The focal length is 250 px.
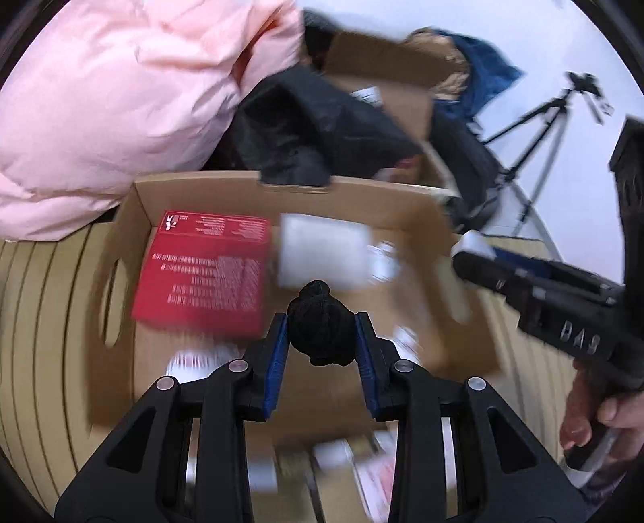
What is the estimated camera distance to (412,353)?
8.48 inches

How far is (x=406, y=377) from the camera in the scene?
0.229ft

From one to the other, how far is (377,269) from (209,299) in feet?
0.548

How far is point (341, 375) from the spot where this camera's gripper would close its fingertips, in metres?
0.091

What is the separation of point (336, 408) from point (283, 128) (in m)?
0.273

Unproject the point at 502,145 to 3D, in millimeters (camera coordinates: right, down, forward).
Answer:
(830, -504, 811)

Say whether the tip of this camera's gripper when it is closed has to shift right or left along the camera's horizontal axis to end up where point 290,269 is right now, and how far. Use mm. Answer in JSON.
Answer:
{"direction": "left", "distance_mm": 22}

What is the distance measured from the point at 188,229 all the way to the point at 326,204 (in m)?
0.128

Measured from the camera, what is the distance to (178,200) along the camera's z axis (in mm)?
192

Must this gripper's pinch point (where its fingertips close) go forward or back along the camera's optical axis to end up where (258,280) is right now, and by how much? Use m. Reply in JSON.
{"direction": "forward", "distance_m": 0.050}

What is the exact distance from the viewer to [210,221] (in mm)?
195

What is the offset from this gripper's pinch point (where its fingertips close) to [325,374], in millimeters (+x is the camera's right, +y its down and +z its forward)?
(5, 63, 59)

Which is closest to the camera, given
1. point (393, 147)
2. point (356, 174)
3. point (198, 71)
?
point (198, 71)

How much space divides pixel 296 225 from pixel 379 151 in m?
0.115

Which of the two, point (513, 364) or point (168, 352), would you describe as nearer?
point (168, 352)

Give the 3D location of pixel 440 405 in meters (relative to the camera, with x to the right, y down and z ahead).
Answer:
(0.038, 0.046, 0.060)

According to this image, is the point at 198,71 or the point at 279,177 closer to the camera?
the point at 198,71

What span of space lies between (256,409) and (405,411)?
0.145ft

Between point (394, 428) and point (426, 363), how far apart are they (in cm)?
7.3

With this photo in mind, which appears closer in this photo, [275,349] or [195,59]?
[275,349]

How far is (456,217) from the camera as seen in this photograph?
0.349 metres

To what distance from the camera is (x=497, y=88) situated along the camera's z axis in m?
0.430

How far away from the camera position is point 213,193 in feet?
0.643

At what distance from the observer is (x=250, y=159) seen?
9.36 inches

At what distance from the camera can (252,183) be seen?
0.198 metres

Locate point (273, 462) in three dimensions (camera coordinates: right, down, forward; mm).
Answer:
(-35, 156, 137)

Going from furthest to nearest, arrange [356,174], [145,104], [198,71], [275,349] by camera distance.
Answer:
[356,174] → [198,71] → [145,104] → [275,349]
